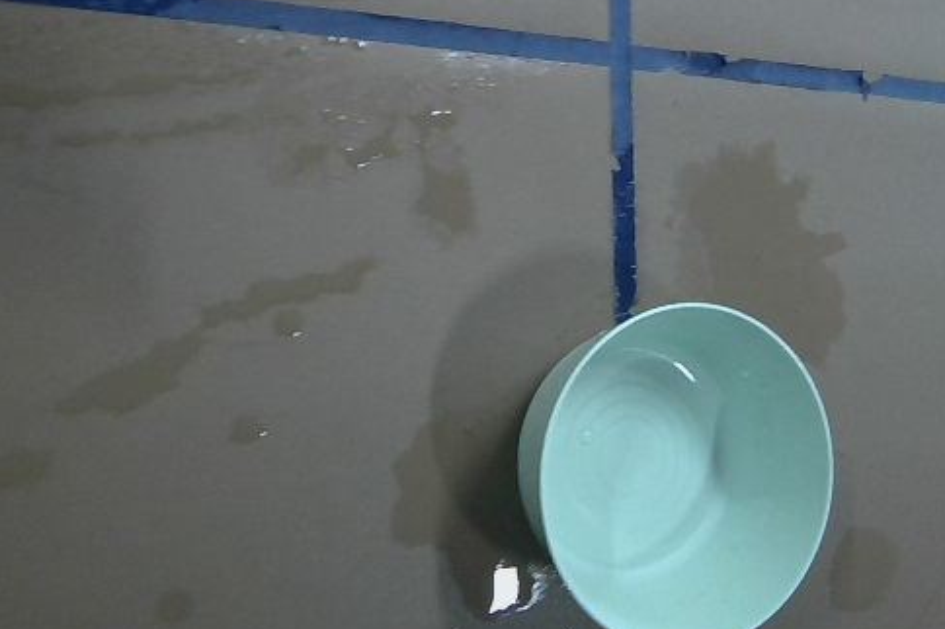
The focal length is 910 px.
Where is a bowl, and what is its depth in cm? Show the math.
Position in the image: (674, 454)
Opposite edges: (611, 331), (759, 626)
Size in pixels = √((759 - 611)² + (626 - 331)²) = 330 px
Actual size ≈ 11.6 cm
Depth = focal length × actual size / size in pixels = 910 × 11.6 / 330 = 32.0 cm
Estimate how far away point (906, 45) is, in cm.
42.0
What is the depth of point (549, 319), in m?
0.345
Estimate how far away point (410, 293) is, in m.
0.325
